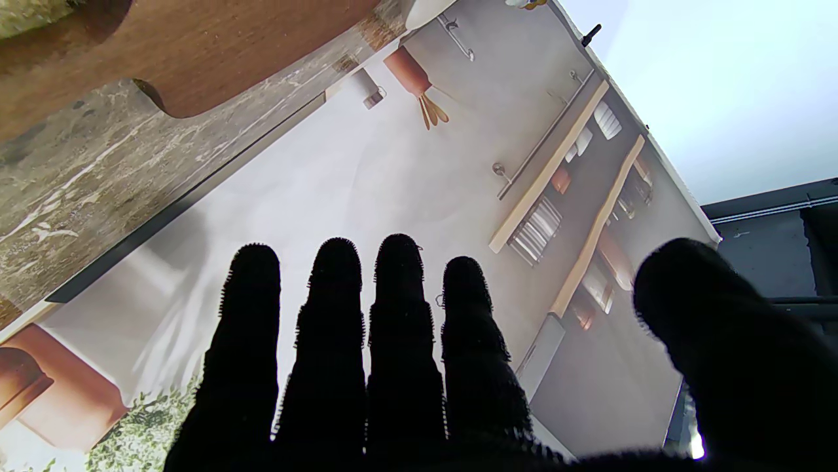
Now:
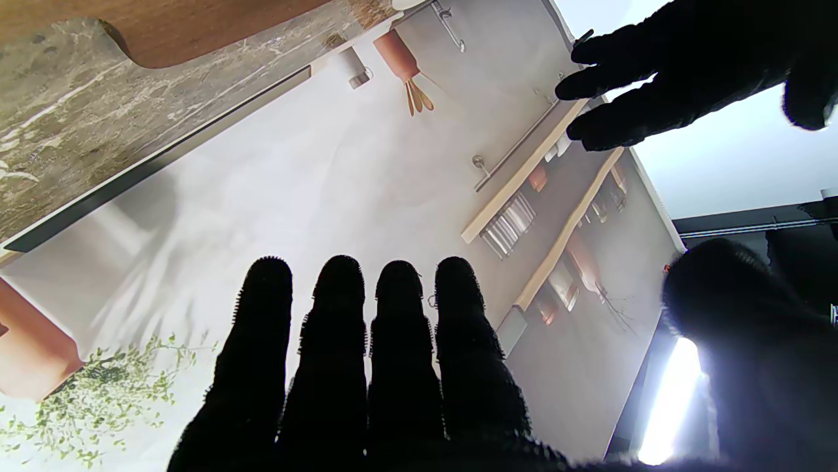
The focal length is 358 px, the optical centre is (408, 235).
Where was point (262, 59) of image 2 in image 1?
[282, 93]
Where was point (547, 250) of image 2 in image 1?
[577, 253]
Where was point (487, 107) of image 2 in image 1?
[502, 114]
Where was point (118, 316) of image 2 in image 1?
[158, 359]
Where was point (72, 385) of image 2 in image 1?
[118, 432]
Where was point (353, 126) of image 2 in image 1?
[371, 147]
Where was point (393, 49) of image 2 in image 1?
[404, 66]
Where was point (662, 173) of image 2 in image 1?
[682, 160]
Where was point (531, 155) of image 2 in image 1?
[551, 156]
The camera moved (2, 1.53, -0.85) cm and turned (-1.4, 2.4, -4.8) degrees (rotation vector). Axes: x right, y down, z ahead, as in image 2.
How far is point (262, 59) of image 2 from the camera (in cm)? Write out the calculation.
In image 1: (282, 93)
Lens distortion: small
Corrected for the turn = (282, 93) rotated by (1.4, -2.4, 4.8) degrees = (277, 70)
Parallax in x = 277 - 262 = 15 px
Pixels from centre = 277 - 408 = -131 px
Depth = (focal length · move right - pixels from centre · move ahead) / parallax = (358 · 2 - (-131) · (-0.85)) / 15 = (716 - 111.35) / 15 = 604.65 / 15 = 40.3 cm
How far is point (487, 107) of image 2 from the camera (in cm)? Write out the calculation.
In image 1: (502, 114)
Lens distortion: small
Corrected for the turn = (502, 114) rotated by (1.4, -2.4, 4.8) degrees = (497, 113)
Parallax in x = 497 - 487 = 10 px
Pixels from centre = 497 - 408 = 89 px
Depth = (focal length · move right - pixels from centre · move ahead) / parallax = (358 · 2 - 89 · (-0.85)) / 10 = (716 - (-75.65)) / 10 = 791.65 / 10 = 79.2 cm
